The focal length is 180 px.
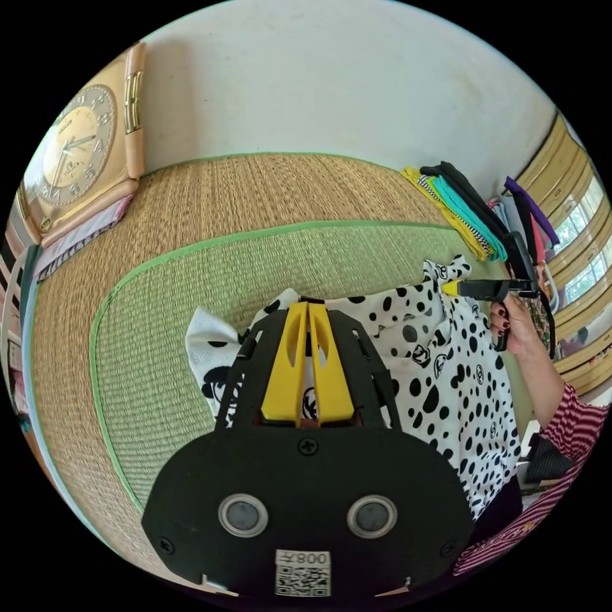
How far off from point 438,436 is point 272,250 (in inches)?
13.64

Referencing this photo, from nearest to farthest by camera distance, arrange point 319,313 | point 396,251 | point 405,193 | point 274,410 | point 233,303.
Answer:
point 274,410, point 319,313, point 233,303, point 396,251, point 405,193

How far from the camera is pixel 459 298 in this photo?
0.277 metres

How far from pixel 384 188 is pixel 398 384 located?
0.450 meters

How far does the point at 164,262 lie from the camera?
183 mm

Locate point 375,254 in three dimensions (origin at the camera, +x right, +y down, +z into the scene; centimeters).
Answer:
(10.5, -9.1, 26.4)

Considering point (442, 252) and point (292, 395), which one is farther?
point (442, 252)

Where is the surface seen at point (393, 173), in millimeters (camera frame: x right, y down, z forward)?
(275, -451, 441)

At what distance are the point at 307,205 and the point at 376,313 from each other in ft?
0.684

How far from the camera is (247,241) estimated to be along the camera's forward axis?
0.217m

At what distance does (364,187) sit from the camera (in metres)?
0.344

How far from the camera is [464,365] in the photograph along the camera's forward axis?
232 mm

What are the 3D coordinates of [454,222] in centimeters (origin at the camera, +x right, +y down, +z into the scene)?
(46.0, -28.2, 41.0)

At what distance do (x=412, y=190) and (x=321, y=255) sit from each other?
1.548 feet

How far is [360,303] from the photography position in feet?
0.665

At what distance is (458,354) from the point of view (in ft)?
0.765

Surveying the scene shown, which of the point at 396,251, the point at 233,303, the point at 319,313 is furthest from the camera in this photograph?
the point at 396,251

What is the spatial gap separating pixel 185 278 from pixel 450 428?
0.418 meters

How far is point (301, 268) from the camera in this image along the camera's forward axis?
0.732 feet

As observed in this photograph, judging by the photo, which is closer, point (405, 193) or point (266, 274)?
point (266, 274)

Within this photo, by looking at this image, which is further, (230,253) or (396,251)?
(396,251)

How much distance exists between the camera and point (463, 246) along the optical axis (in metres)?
0.396

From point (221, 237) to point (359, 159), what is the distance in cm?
46.9
